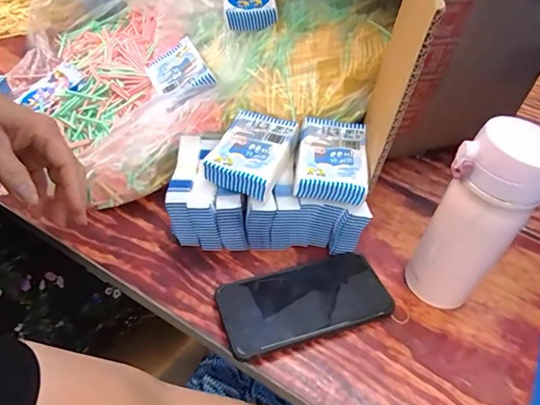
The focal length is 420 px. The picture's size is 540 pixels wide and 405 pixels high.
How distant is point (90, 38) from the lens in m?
0.685

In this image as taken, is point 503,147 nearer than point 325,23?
Yes

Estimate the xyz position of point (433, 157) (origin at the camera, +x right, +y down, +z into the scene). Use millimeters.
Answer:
(235, -64, 601)

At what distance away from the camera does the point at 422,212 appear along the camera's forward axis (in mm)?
520

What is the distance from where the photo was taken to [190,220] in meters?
0.418

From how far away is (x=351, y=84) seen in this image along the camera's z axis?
48.7 cm

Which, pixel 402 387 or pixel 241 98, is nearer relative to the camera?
pixel 402 387

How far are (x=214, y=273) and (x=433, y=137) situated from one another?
1.173 feet

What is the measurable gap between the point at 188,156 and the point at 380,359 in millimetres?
281

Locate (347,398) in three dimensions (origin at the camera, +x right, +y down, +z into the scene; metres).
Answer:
(0.066, 0.166, 0.354)

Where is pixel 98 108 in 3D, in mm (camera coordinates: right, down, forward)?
(-229, -125, 559)

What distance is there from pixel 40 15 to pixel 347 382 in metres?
0.748

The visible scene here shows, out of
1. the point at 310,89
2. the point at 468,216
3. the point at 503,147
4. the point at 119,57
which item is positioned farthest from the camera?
the point at 119,57

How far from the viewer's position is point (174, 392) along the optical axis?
0.335m

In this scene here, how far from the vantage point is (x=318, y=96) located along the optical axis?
0.482m

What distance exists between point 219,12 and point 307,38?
6.04 inches

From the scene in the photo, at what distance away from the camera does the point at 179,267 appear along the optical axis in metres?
0.431

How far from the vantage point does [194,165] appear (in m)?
0.447

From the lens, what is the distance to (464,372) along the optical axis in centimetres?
37.9

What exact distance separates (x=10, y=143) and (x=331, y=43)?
35.4cm

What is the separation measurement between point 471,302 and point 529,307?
0.207 feet

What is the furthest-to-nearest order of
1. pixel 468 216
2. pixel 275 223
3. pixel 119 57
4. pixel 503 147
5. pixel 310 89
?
pixel 119 57 → pixel 310 89 → pixel 275 223 → pixel 468 216 → pixel 503 147

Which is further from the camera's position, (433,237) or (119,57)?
(119,57)
